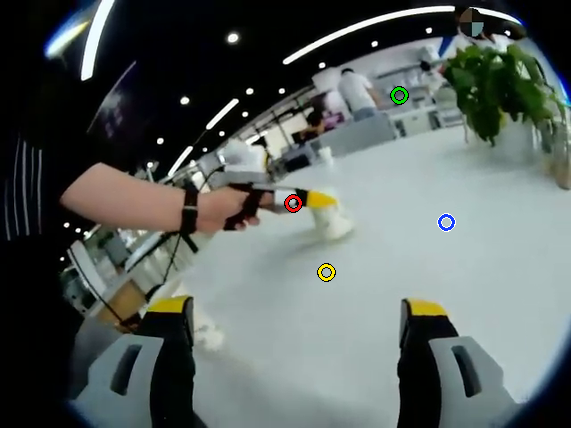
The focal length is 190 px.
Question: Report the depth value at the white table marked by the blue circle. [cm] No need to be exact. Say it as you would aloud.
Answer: Twenty-two centimetres.

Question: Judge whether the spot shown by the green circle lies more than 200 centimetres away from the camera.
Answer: Yes.

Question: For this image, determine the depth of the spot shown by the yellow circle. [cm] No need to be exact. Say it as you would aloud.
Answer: Twenty-eight centimetres.

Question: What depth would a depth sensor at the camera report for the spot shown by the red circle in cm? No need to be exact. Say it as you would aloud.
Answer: Twenty-nine centimetres.

